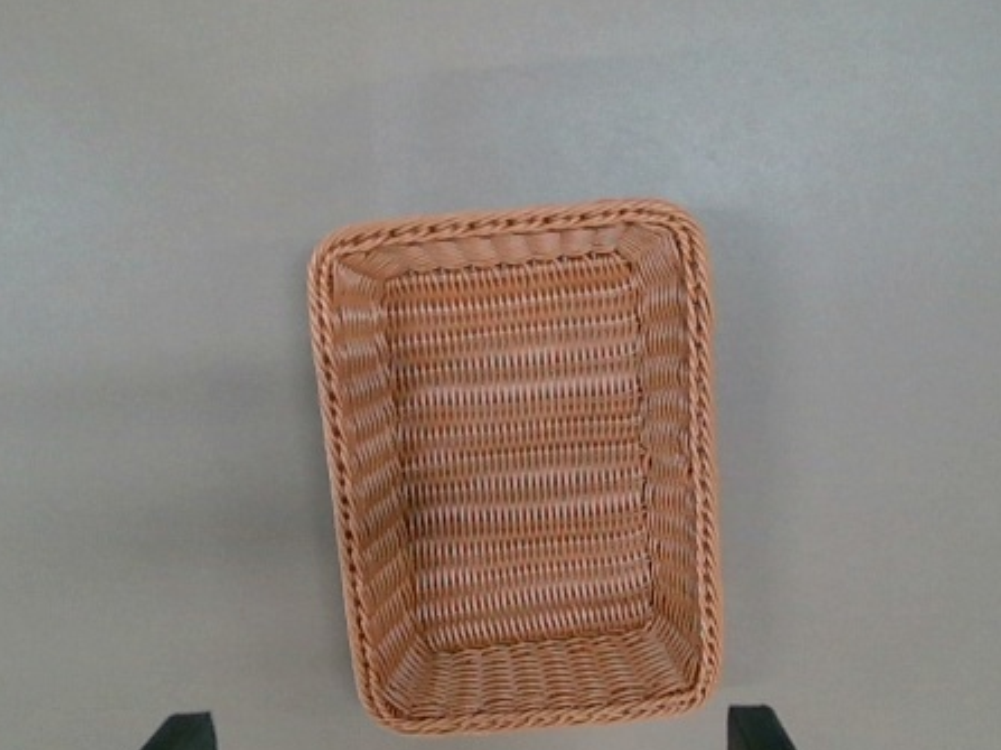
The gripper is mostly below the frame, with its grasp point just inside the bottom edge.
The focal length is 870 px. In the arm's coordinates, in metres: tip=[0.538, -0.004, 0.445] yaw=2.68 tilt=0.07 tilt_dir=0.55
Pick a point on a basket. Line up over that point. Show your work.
Basket: at (513, 359)
Going straight down, the gripper lands at: (534, 382)
Gap right in the image ≈ -0.013 m
Gap up in the image ≈ 0.016 m
Image right, in the arm's axes = (cos(yaw), sin(yaw)) = (cos(2.68), sin(2.68)) = (-0.895, 0.445)
Image up, in the arm's axes = (-sin(yaw), cos(yaw)) = (-0.445, -0.895)
Move = gap right · image right + gap up · image up = -0.013 · (-0.895, 0.445) + 0.016 · (-0.445, -0.895) = (0.005, -0.020) m
Goal = tip + move = (0.538, -0.004) + (0.005, -0.020) = (0.543, -0.024) m
Length of the move = √(0.005² + (-0.020)²) = 0.021 m
Lined up before the move (within 0.02 m)? 0.021 ≥ 0.02, so no
